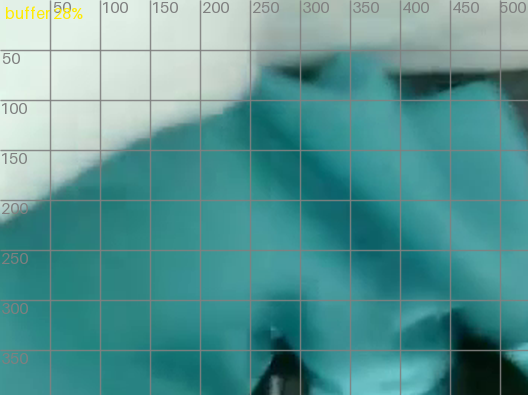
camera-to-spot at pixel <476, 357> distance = 11.2 centimeters
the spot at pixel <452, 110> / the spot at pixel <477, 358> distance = 4.3 centimeters
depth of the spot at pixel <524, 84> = 10.0 centimeters
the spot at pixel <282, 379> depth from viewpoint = 11.1 centimeters
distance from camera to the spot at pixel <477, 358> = 11.1 centimeters
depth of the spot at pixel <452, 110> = 10.0 centimeters
